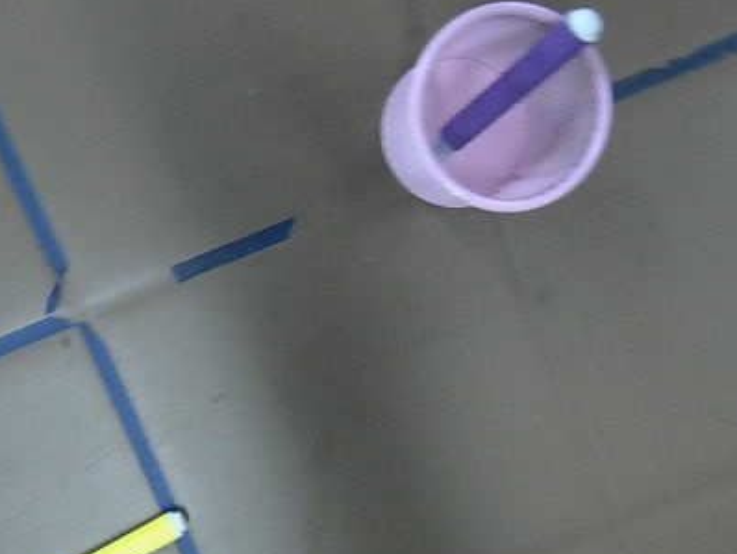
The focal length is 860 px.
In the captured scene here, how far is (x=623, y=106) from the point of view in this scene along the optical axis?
0.501 metres

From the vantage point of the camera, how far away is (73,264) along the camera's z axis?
0.463 metres

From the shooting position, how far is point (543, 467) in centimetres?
51.0

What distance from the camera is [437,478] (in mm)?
501

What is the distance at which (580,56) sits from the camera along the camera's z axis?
401 millimetres

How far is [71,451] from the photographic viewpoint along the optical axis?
469mm

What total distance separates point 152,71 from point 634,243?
0.287 m

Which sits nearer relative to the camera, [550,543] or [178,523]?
[178,523]

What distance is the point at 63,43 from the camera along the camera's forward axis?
45.4 cm

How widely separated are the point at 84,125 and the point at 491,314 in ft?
0.819

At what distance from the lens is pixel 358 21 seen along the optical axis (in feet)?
1.562

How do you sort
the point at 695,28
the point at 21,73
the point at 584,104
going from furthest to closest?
1. the point at 695,28
2. the point at 21,73
3. the point at 584,104

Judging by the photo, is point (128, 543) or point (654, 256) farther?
point (654, 256)

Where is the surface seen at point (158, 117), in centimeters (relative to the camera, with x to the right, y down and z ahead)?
(-11.4, -8.6, 46.4)

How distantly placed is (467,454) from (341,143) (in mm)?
194

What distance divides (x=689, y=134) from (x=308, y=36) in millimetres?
223

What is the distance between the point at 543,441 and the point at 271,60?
10.53 inches

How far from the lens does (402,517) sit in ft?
1.640

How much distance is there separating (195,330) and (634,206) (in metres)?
0.259

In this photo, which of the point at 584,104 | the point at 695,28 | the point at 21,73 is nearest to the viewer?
the point at 584,104

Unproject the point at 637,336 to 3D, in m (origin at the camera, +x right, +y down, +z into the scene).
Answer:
(0.156, 0.035, 0.512)

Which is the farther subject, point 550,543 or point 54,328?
point 550,543

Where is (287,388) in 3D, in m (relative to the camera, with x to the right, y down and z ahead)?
(-0.046, 0.064, 0.485)
